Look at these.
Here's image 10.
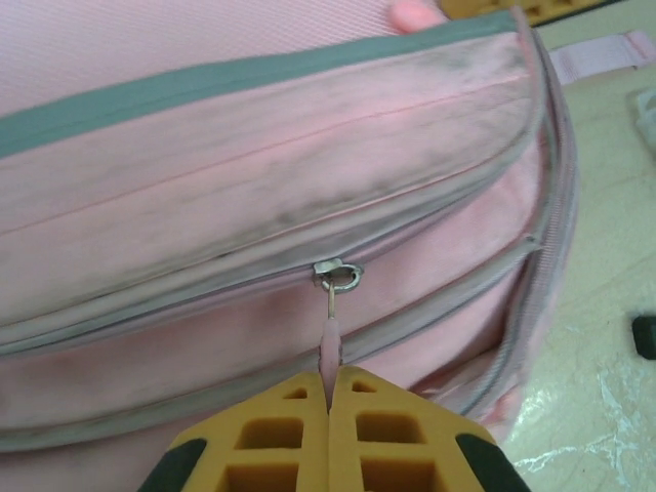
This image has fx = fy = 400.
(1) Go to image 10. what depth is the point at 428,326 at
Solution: 119 mm
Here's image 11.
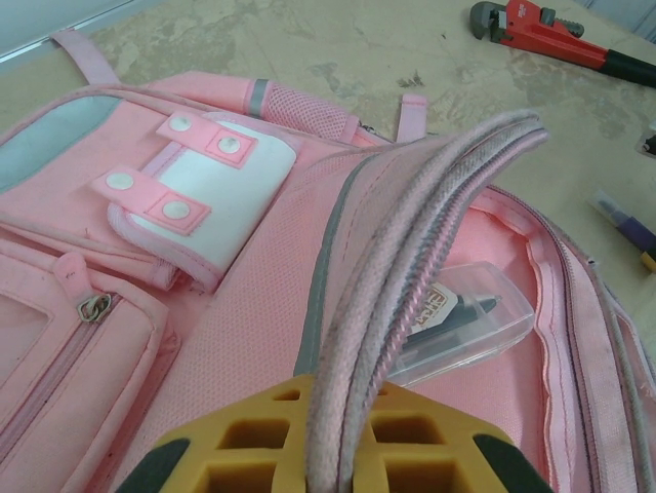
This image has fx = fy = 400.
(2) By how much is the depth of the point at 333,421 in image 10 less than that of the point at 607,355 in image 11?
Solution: 103 mm
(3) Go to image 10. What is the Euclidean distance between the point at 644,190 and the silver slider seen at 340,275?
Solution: 247 mm
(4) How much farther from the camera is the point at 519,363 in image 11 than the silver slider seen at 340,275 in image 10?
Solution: 76 mm
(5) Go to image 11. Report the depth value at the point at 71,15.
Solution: 434 mm
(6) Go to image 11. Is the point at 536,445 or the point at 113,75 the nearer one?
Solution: The point at 536,445
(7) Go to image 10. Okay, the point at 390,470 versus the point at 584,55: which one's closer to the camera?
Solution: The point at 390,470
